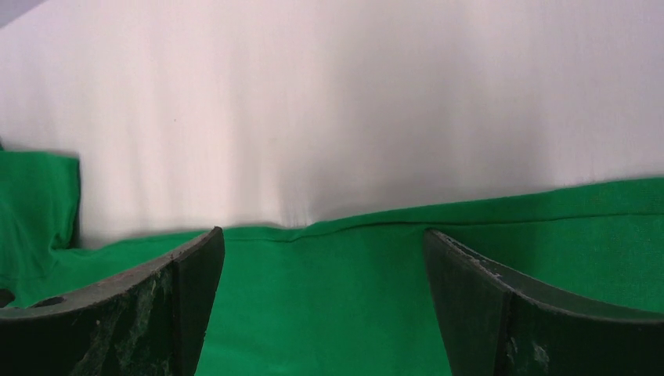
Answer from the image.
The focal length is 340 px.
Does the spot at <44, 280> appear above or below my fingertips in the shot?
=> In the shot, the spot at <44, 280> is below the fingertips.
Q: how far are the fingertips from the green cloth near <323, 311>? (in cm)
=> Measured from the fingertips, the green cloth near <323, 311> is 4.8 centimeters away.
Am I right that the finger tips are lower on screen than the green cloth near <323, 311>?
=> No.
